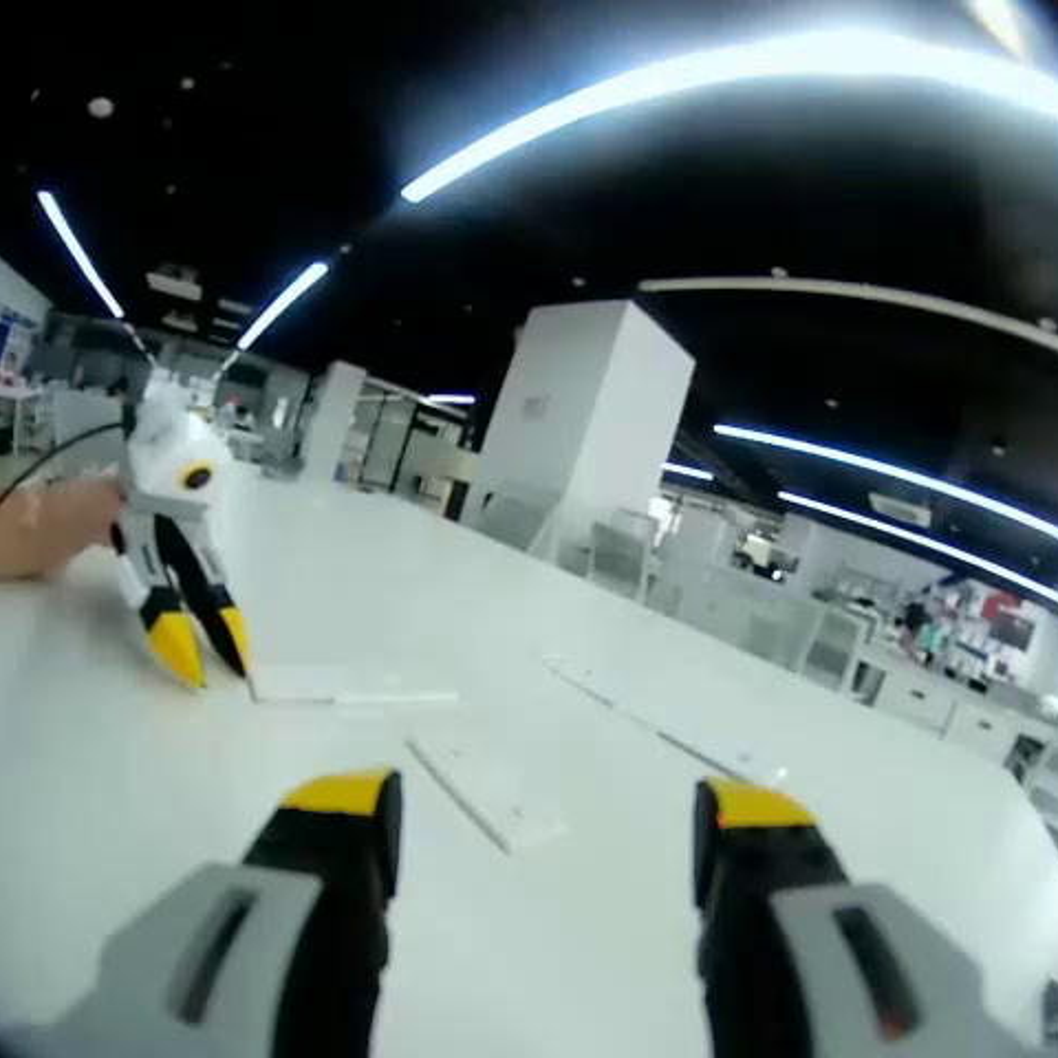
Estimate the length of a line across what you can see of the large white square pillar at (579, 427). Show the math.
True size ~ 126.9 cm
Edge pixels: (498, 399), (664, 457)
Size in the image = sqrt((664 - 498)**2 + (457 - 399)**2) = 176 px
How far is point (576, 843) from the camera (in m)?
0.221
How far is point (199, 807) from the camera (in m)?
0.146
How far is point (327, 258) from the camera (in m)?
2.839
